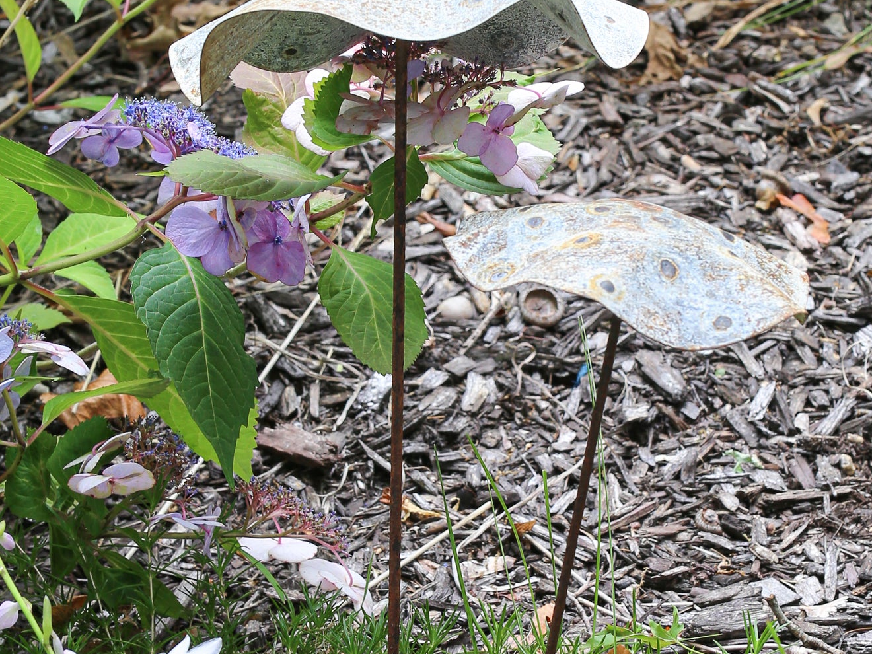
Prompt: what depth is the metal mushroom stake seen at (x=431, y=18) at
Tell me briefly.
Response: Its depth is about 626 mm.

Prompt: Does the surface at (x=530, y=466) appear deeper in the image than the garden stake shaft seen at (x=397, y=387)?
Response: Yes.

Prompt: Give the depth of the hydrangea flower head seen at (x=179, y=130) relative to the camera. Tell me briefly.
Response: I'd estimate 776 mm.

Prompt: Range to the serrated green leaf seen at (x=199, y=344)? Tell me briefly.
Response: Maybe 755 mm.

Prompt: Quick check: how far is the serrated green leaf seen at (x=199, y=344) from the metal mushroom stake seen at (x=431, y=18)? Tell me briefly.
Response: Around 216 mm.

